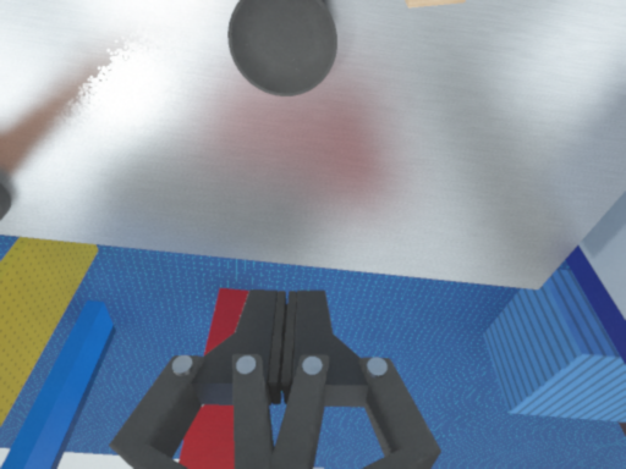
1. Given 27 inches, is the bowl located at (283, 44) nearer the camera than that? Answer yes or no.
Yes
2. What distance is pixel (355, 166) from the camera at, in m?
0.421
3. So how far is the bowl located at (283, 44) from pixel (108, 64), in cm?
15.7
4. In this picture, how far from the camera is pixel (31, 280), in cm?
133.6
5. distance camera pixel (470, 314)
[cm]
210.4
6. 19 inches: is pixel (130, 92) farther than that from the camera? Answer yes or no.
No
